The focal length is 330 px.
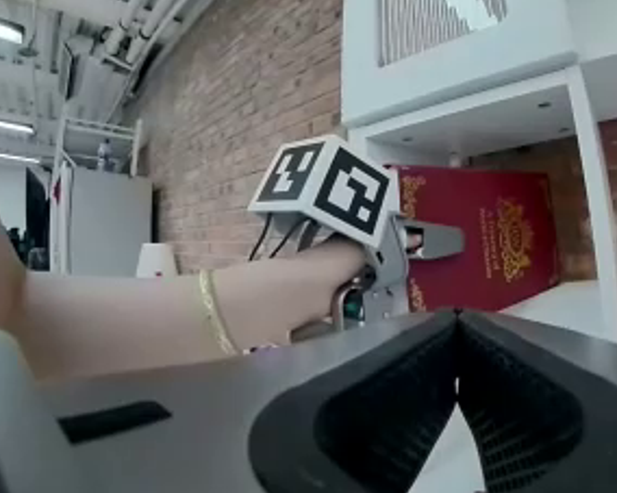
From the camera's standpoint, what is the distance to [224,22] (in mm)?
1588

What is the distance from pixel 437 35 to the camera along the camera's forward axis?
294 millimetres

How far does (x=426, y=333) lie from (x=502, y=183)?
0.35 meters

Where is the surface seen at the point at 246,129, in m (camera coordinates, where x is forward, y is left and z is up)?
(1.319, 0.262, 0.442)

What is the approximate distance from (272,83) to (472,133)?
3.218 feet

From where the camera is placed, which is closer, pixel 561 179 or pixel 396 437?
pixel 396 437

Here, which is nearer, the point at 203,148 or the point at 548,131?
the point at 548,131

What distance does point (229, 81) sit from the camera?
1.47 metres

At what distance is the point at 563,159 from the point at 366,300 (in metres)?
0.45

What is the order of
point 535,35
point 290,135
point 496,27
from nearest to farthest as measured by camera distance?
point 535,35 < point 496,27 < point 290,135

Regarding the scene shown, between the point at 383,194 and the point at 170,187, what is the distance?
6.858 ft

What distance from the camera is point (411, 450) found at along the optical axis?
9.6 centimetres

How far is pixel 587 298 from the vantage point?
313mm

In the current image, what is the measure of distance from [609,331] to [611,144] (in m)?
0.37

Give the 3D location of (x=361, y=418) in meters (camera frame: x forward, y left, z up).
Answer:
(0.078, -0.010, -0.040)

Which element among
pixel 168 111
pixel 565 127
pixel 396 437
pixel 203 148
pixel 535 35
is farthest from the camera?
pixel 168 111

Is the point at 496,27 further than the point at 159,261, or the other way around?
the point at 159,261

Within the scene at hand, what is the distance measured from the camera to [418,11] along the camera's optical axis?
0.31 m

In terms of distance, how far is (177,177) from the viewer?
2014 mm

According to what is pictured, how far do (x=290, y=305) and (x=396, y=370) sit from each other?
0.18m

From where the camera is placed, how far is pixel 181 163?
1.96m

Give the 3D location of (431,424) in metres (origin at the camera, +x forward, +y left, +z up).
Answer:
(0.102, -0.034, -0.059)

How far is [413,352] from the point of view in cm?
8.9
